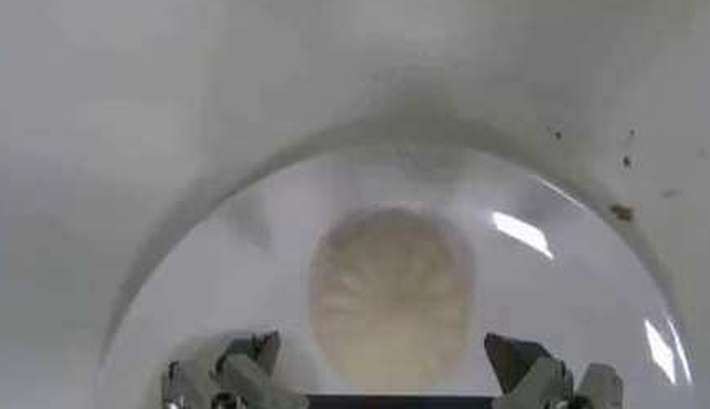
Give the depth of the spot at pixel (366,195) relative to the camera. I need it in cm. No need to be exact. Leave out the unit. 28
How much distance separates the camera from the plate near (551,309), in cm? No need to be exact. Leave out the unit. 30
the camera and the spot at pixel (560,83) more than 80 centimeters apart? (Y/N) N
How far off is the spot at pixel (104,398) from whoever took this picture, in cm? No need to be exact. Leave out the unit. 26
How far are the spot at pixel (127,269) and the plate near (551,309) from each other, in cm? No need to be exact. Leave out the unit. 23
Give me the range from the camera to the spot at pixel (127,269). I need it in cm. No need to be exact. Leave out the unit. 28
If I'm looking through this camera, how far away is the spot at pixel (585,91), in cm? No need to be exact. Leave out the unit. 32
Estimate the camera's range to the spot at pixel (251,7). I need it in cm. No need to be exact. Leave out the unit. 30
